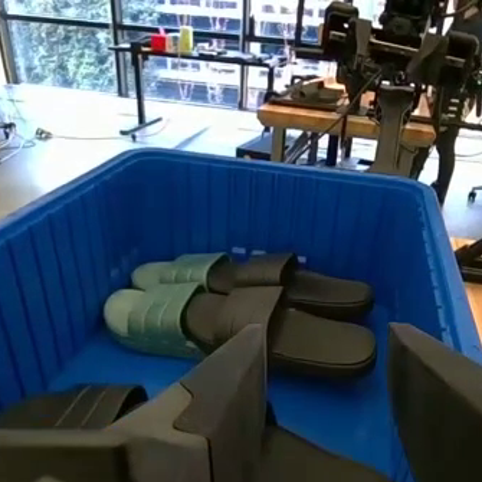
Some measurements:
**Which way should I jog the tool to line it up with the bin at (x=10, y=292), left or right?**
left

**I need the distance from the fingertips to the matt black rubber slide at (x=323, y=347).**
41.1 cm

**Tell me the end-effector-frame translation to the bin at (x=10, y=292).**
28.4 cm left / 12.8 cm down / 32.3 cm forward

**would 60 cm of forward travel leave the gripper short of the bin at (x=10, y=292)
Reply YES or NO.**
NO

